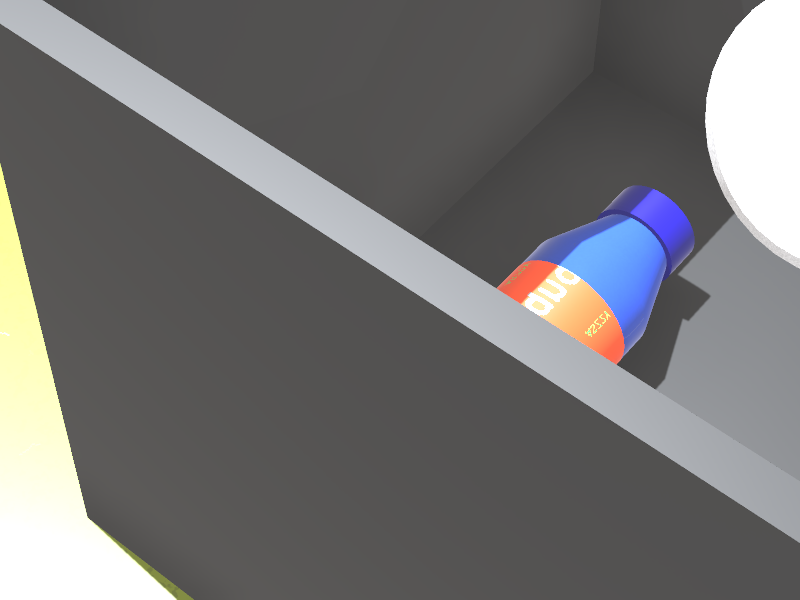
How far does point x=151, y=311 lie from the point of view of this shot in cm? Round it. 47
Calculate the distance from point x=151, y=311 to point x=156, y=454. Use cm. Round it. 7
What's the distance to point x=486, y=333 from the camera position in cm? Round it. 37
